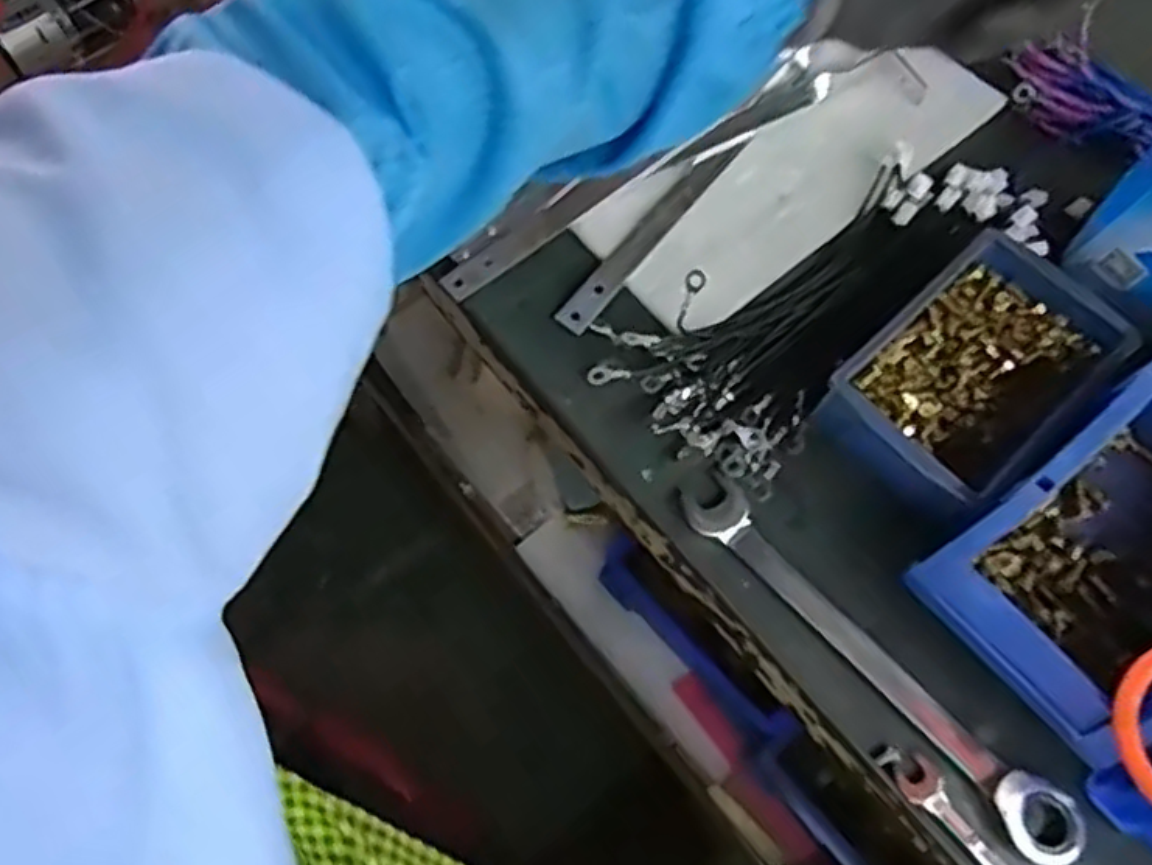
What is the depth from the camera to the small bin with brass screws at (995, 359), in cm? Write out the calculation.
Edge pixels: (1066, 275), (874, 476)
True size across the view ≈ 14.8 cm
Apparent size = √((1066 - 874)² + (476 - 275)²) = 278 px
Focal length ≈ 890 px
Depth = focal length × true size / apparent size = 890 × 14.8 / 278 = 47.4 cm
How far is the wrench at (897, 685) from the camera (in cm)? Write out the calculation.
Edge pixels: (691, 482), (1076, 860)
True size across the view ≈ 26.5 cm
Apparent size = √((1076 - 691)² + (860 - 482)²) = 540 px
Depth = focal length × true size / apparent size = 890 × 26.5 / 540 = 43.7 cm
